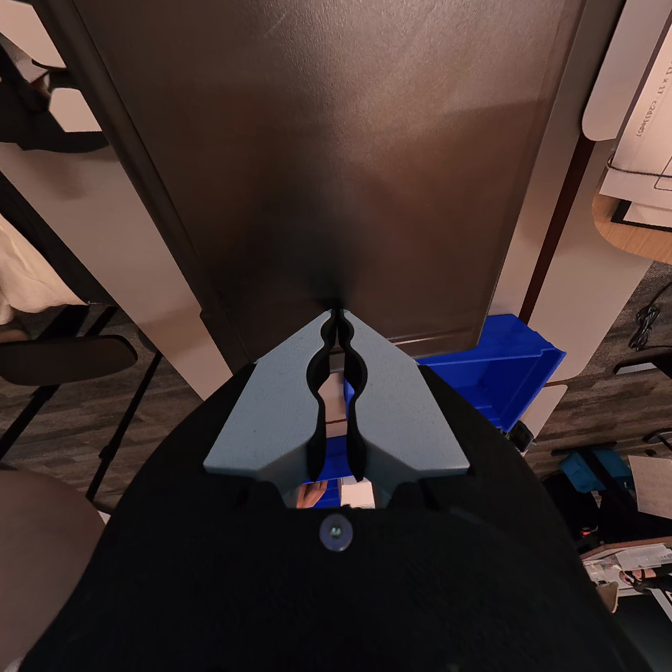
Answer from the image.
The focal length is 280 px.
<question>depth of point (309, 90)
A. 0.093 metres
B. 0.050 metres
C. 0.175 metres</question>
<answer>A</answer>
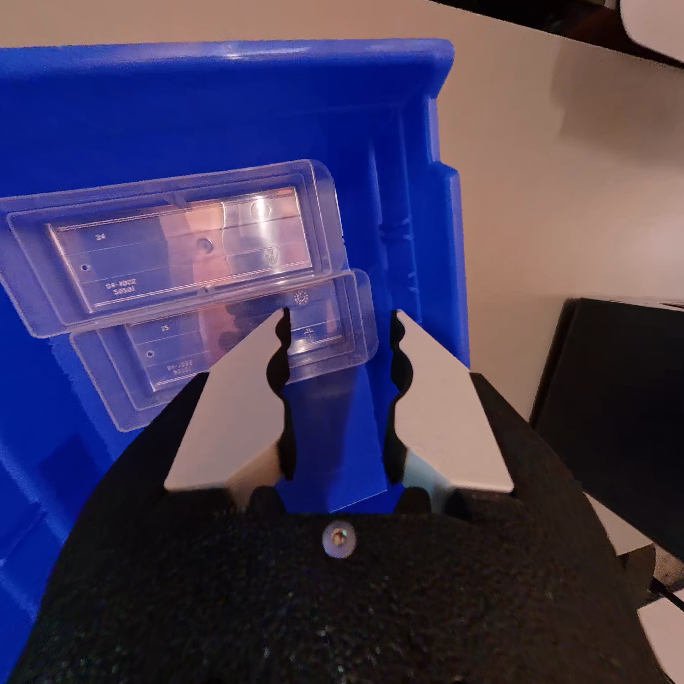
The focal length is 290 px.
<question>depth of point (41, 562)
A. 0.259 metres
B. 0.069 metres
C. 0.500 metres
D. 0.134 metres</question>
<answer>D</answer>
